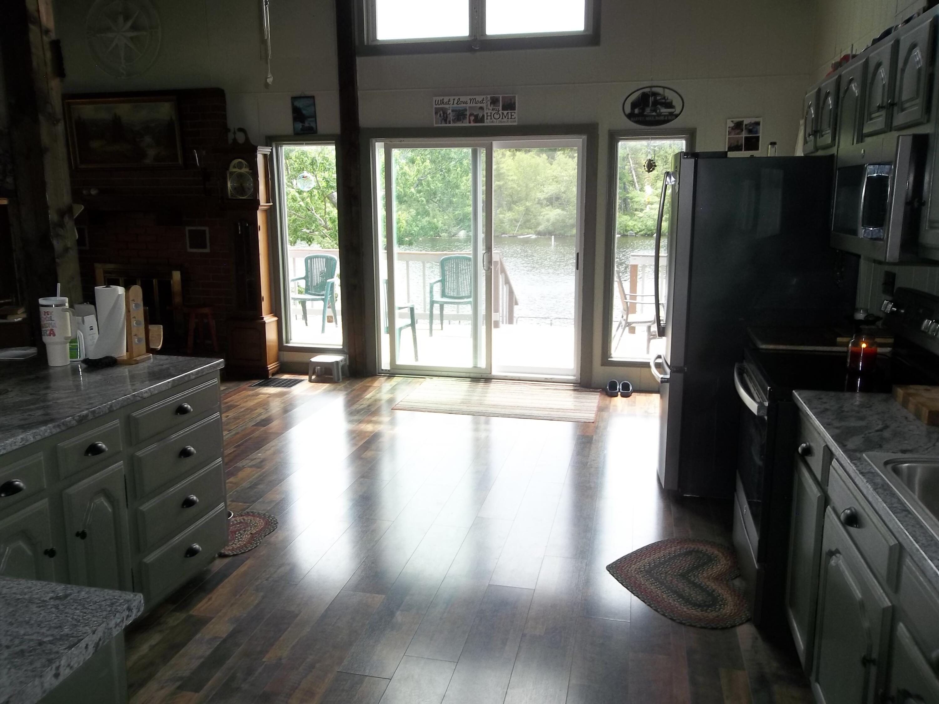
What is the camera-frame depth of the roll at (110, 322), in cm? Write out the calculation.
Edge pixels: (112, 285), (107, 356)
True span across the line of sight ≈ 30.1 cm
Apparent span = √((112 - 107)² + (356 - 285)²) = 71 px
Focal length ≈ 730 px
Distance = focal length × true span / apparent span = 730 × 30.1 / 71 = 309.5 cm
